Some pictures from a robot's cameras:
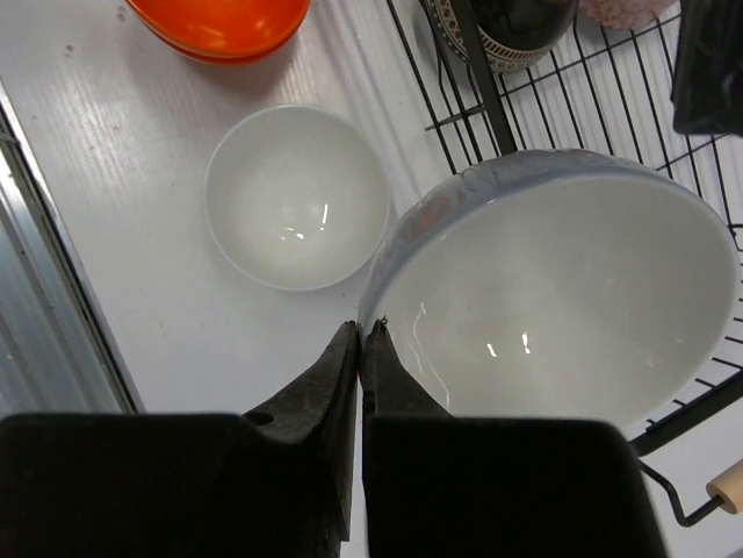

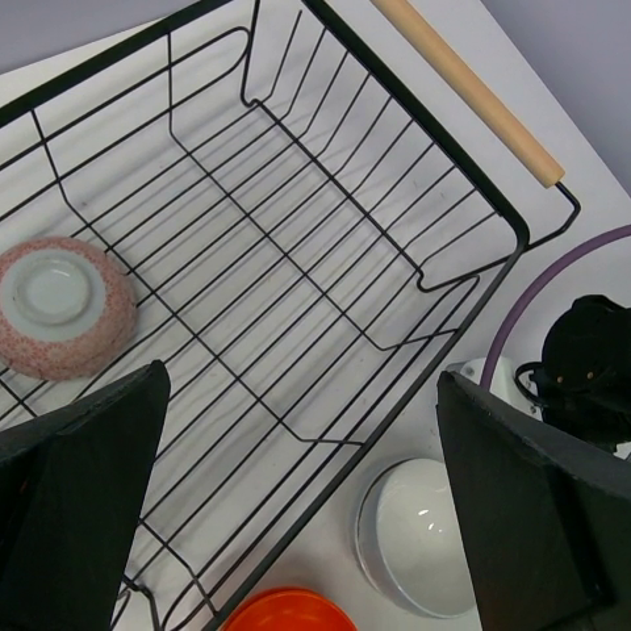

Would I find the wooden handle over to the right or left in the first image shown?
right
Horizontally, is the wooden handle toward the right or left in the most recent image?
right
